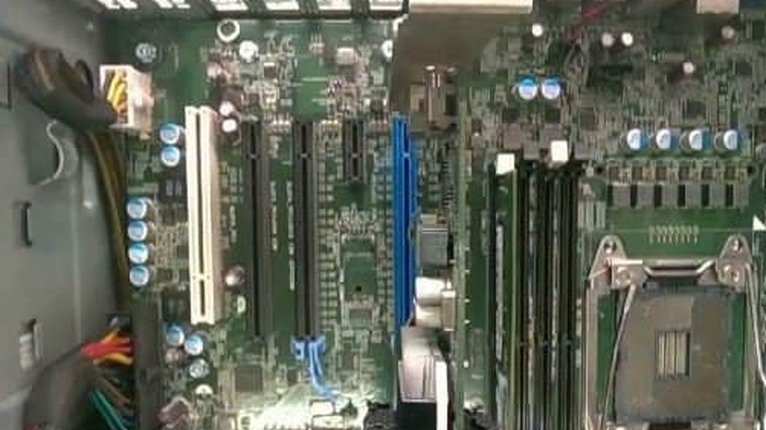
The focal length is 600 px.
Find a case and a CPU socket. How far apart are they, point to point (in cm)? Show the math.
Case: at (3, 173), depth ≈ 18.1 cm
CPU socket: at (669, 357), depth ≈ 25.9 cm
Offset across the image ≈ 24.8 cm
Depth offset = 25.9 - 18.1 = 7.8 cm
Total distance = √(offset across the image² + depth offset²) = √(24.8² + 7.8²) = 26.0 cm
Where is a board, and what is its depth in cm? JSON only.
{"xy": [336, 281], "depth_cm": 25.4}
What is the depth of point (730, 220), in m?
0.26
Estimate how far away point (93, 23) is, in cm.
23.5
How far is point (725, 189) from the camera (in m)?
0.25
